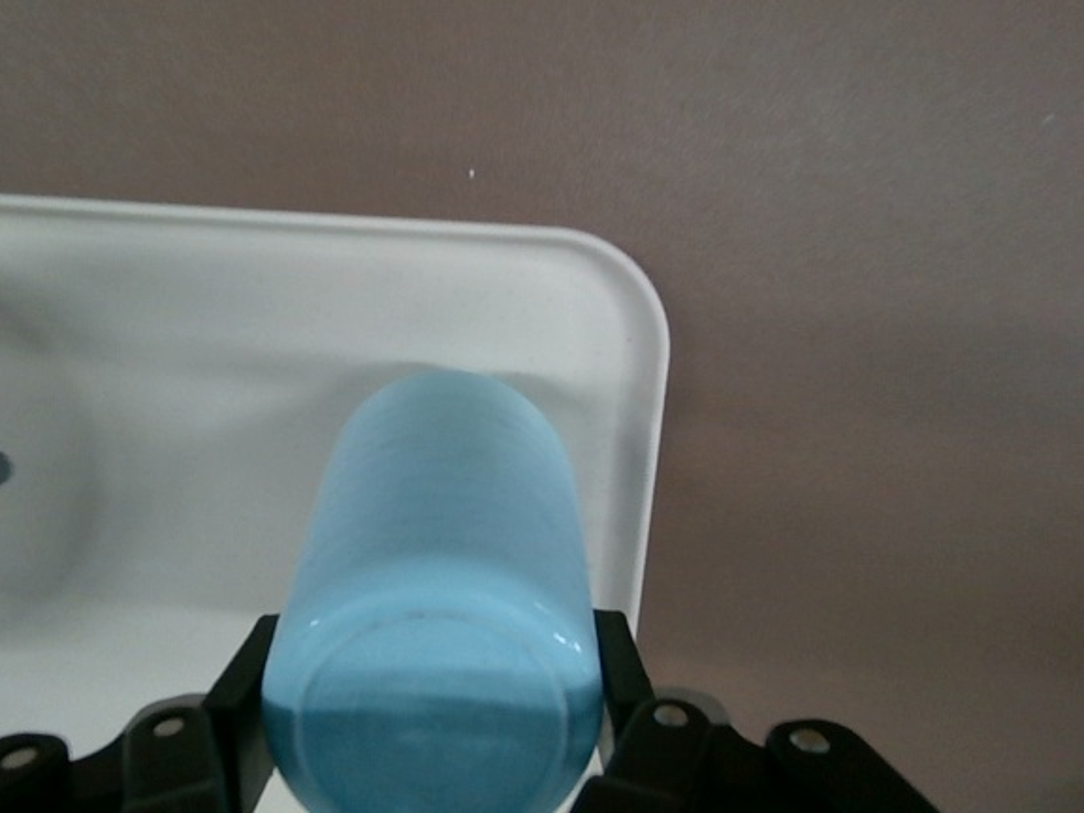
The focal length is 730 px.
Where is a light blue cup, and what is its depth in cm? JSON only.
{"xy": [431, 682], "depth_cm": 11.8}
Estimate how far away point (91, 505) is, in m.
0.214
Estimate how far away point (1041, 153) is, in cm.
20.6
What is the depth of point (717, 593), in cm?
23.1
